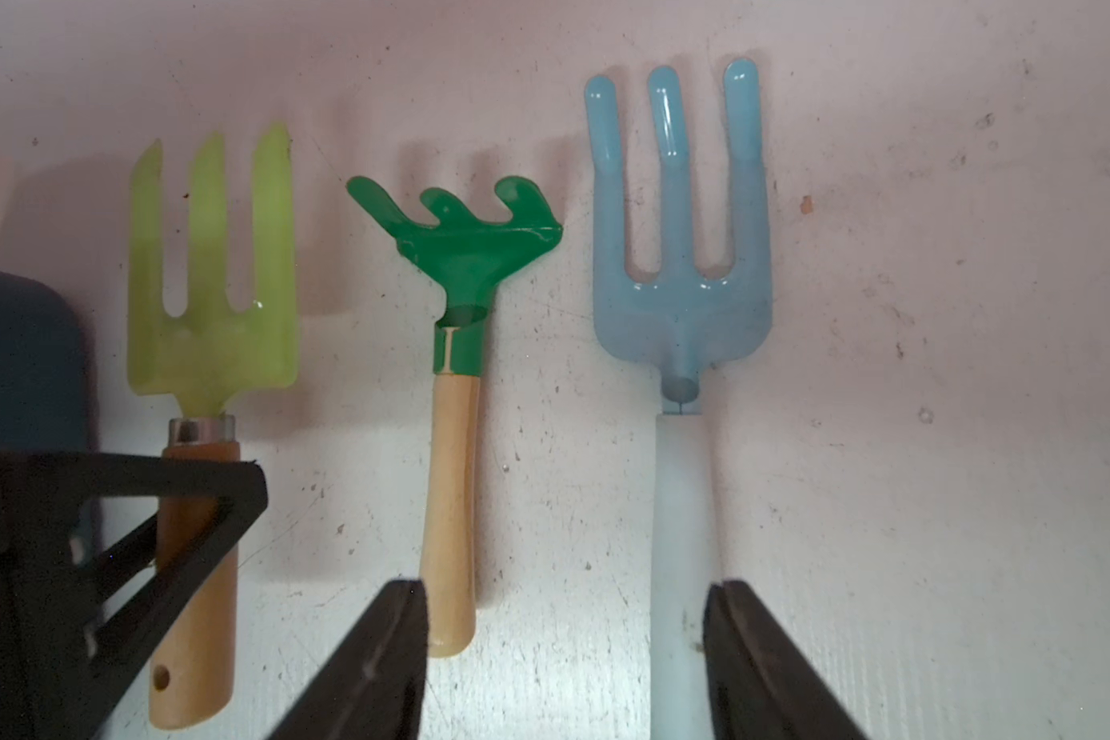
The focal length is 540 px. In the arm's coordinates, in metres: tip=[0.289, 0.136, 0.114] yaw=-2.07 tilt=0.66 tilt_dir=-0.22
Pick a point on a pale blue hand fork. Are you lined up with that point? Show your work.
Pale blue hand fork: pixel (679, 343)
Spot straight below the gripper: (645, 507)
Gap right in the image ≈ 0.014 m
Gap up in the image ≈ 0.054 m
Image right, in the arm's axes = (cos(yaw), sin(yaw)) = (cos(-2.07), sin(-2.07)) = (-0.479, -0.878)
Image up, in the arm's axes = (-sin(yaw), cos(yaw)) = (0.878, -0.479)
Move = gap right * image right + gap up * image up = 0.014 * (-0.479, -0.878) + 0.054 * (0.878, -0.479) = (0.041, -0.038) m
New position = tip + move = (0.289, 0.136) + (0.041, -0.038) = (0.330, 0.098) m
Length of the move = sqrt(0.041^2 + (-0.038)^2) = 0.056 m
Lined up (within 0.02 m)? 0.056 >= 0.02, so no
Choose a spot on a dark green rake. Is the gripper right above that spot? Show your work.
Dark green rake: pixel (454, 401)
Spot straight below the gripper: (645, 507)
Gap right in the image ≈ -0.067 m
Gap up in the image ≈ 0.035 m
Image right, in the arm's axes = (cos(yaw), sin(yaw)) = (cos(-2.07), sin(-2.07)) = (-0.479, -0.878)
Image up, in the arm's axes = (-sin(yaw), cos(yaw)) = (0.878, -0.479)
Move = gap right * image right + gap up * image up = -0.067 * (-0.479, -0.878) + 0.035 * (0.878, -0.479) = (0.063, 0.042) m
New position = tip + move = (0.289, 0.136) + (0.063, 0.042) = (0.352, 0.178) m
Length of the move = sqrt(0.063^2 + 0.042^2) = 0.076 m
Lined up (within 0.02 m)? 0.076 >= 0.02, so no
